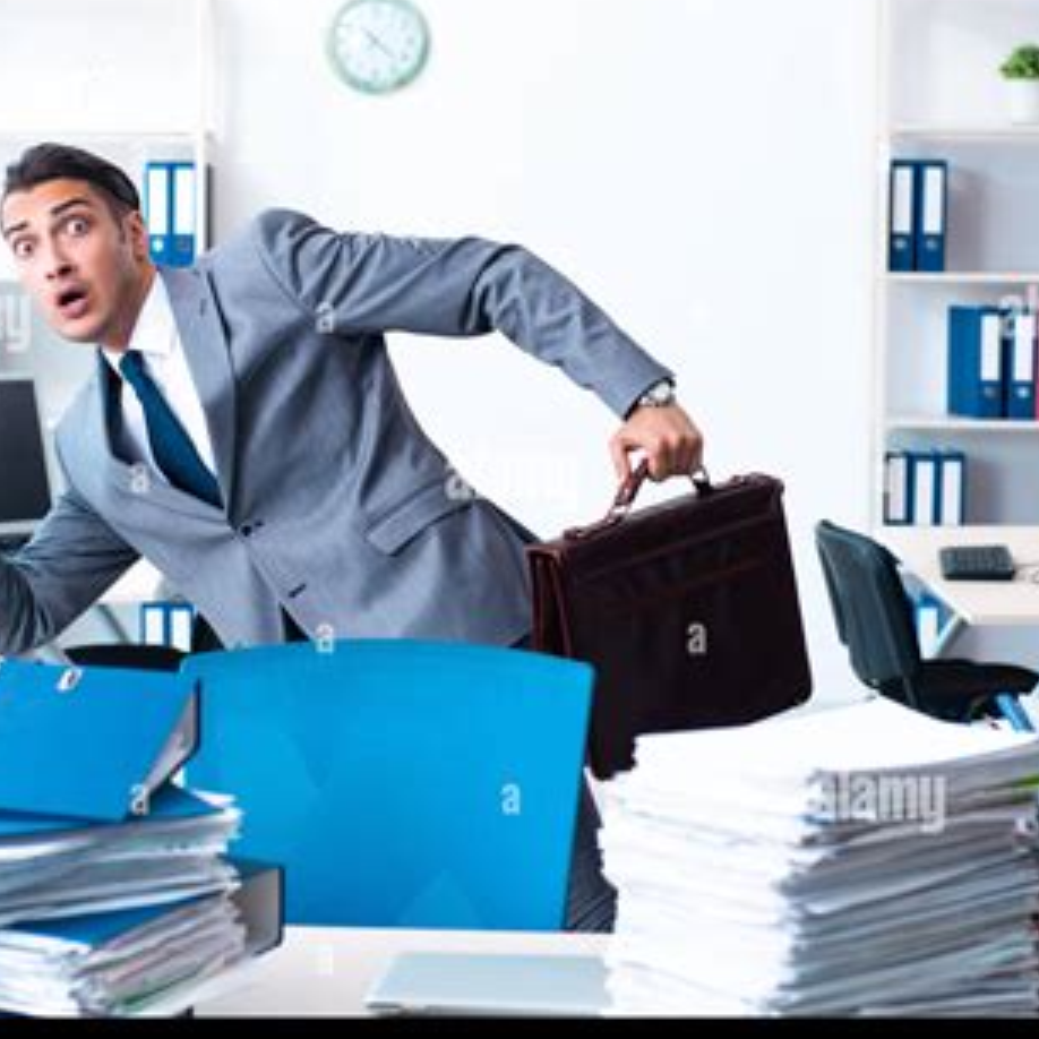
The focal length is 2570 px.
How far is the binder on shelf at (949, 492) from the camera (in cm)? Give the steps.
Edge pixels: (951, 450), (951, 526)
Actual span ≈ 21.0 cm
Span in pixels = 526 - 450 = 76 px
Distance from the camera = focal length * actual span / span in pixels = 2570 * 21.0 / 76 = 710.1 cm
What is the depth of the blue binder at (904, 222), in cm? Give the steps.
Edge pixels: (903, 159), (901, 272)
Actual span ≈ 30.9 cm
Span in pixels = sqrt((903 - 901)^2 + (272 - 159)^2) = 113 px
Distance from the camera = focal length * actual span / span in pixels = 2570 * 30.9 / 113 = 702.8 cm
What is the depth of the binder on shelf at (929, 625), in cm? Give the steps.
Edge pixels: (924, 592), (933, 658)
Actual span ≈ 18.3 cm
Span in pixels = sqrt((933 - 924)^2 + (658 - 592)^2) = 67 px
Distance from the camera = focal length * actual span / span in pixels = 2570 * 18.3 / 67 = 702.0 cm
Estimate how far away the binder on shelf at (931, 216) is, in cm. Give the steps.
Edge pixels: (933, 160), (930, 272)
Actual span ≈ 30.6 cm
Span in pixels = sqrt((933 - 930)^2 + (272 - 160)^2) = 112 px
Distance from the camera = focal length * actual span / span in pixels = 2570 * 30.6 / 112 = 702.2 cm
